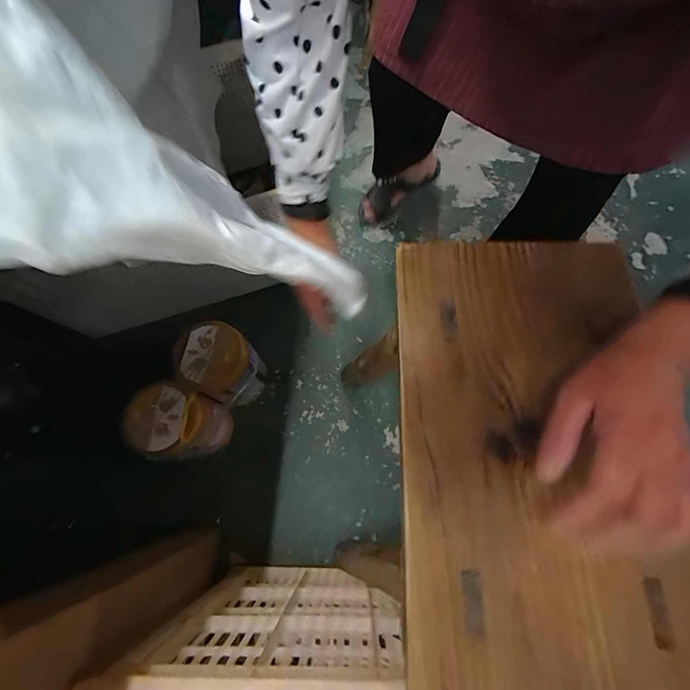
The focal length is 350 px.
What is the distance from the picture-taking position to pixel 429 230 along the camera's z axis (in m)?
0.934

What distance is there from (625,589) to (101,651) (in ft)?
1.542

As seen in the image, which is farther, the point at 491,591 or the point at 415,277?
the point at 415,277

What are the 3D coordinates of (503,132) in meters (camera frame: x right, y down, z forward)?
(0.210, -0.281, 0.460)

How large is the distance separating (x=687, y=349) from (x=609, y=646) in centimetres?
20.7

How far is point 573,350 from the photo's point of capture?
0.310 metres

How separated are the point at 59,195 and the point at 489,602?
0.347 metres

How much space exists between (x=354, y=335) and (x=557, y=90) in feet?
1.827

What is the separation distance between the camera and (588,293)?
0.337 meters

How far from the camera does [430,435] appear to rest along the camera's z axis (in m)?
0.285

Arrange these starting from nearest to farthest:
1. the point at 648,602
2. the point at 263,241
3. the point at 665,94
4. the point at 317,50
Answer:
1. the point at 263,241
2. the point at 648,602
3. the point at 317,50
4. the point at 665,94

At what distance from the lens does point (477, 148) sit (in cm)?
104.0

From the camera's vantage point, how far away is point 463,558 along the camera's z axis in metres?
0.257

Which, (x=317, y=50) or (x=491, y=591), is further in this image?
(x=317, y=50)

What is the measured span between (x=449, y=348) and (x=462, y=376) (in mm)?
26

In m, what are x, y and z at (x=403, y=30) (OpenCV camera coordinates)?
(0.074, -0.395, 0.437)

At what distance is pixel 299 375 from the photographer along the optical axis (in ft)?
2.651

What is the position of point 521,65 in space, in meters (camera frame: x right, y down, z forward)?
(0.212, -0.335, 0.416)

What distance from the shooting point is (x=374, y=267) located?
0.911 m

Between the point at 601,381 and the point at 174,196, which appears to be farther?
the point at 601,381

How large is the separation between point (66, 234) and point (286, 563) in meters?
0.704

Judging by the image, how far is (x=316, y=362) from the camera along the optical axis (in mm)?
815

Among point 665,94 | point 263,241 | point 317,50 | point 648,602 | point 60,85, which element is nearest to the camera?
point 60,85
